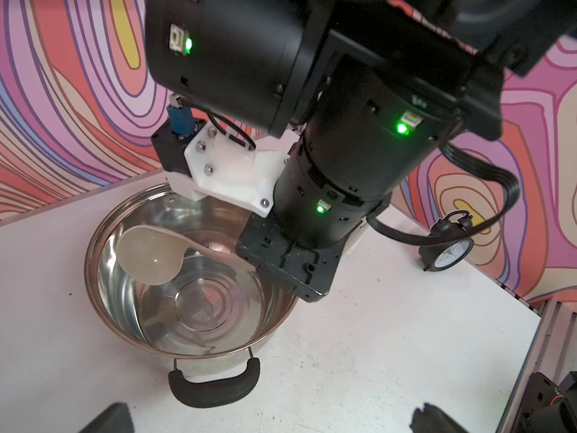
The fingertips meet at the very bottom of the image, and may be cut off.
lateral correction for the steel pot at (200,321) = left
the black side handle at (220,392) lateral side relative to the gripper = left
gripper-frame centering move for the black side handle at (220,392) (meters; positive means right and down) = [-0.047, 0.133]
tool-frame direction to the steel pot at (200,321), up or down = down
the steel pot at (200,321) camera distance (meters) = 0.434
